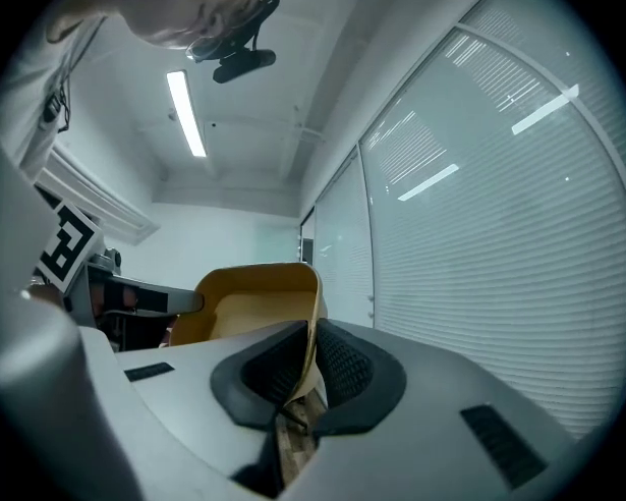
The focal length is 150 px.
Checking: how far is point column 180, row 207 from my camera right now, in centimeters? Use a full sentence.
In this image, the depth of point column 180, row 207 is roughly 232.3cm.
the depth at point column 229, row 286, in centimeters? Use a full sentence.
The z-distance from the camera to point column 229, row 286 is 17.4cm.
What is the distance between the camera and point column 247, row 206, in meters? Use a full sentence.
From the viewpoint of this photo, point column 247, row 206 is 2.741m away.
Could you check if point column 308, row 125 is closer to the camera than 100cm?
nope
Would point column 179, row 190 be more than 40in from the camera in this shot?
yep
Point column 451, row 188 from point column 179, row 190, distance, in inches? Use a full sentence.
The real-world distance between point column 451, row 188 and point column 179, row 190 is approximately 151.3in.
